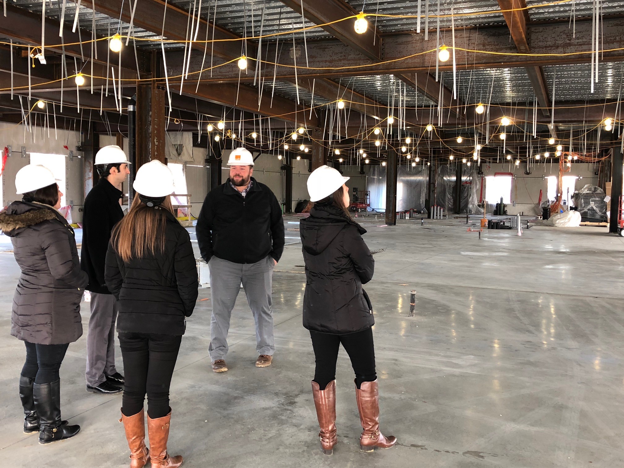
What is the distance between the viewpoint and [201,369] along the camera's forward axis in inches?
178

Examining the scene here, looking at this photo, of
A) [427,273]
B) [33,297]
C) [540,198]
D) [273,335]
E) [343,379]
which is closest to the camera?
[33,297]

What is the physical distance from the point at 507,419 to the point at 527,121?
1378 centimetres

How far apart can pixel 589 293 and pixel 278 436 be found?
6696mm

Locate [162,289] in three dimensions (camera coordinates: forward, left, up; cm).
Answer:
(273, 79, -30)

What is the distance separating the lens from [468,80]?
42.6ft

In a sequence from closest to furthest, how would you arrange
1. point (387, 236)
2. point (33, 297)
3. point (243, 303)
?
point (33, 297) → point (243, 303) → point (387, 236)

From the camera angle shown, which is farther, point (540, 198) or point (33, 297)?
point (540, 198)

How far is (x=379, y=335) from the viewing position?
18.6 feet

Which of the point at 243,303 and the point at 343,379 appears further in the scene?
the point at 243,303

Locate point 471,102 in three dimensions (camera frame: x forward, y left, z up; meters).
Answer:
(15.71, -4.87, 4.02)

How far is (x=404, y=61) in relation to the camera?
924cm

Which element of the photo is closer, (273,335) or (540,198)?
(273,335)

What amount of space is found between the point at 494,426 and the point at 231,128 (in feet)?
59.1

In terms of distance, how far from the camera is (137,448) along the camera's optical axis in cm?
284

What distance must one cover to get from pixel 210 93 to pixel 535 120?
8.54m

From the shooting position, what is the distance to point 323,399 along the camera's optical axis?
302 centimetres

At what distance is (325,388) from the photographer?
9.87 feet

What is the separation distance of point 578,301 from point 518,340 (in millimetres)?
2694

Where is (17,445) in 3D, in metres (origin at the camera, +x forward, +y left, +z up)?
(3.09, 1.77, -1.28)

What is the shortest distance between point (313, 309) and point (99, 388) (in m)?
2.02

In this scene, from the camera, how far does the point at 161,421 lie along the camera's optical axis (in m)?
2.77

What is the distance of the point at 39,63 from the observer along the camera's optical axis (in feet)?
36.3
